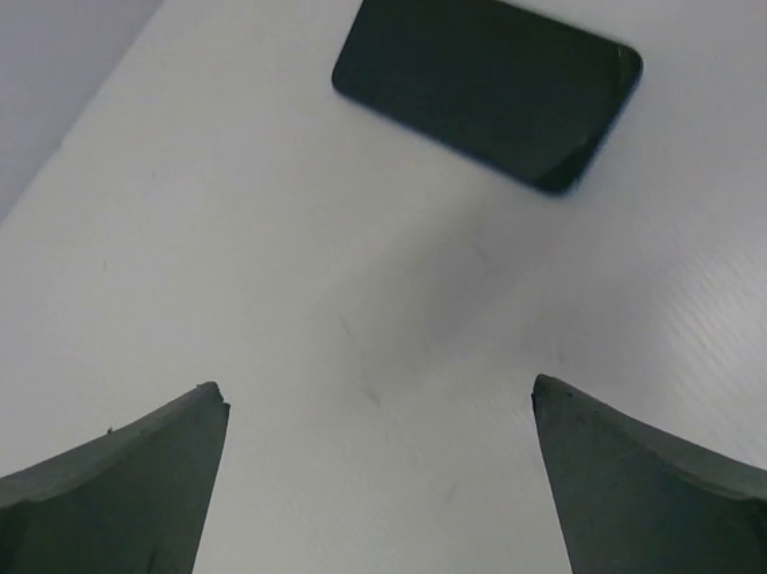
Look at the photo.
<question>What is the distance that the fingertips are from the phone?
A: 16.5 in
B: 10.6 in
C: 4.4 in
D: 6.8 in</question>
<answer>D</answer>
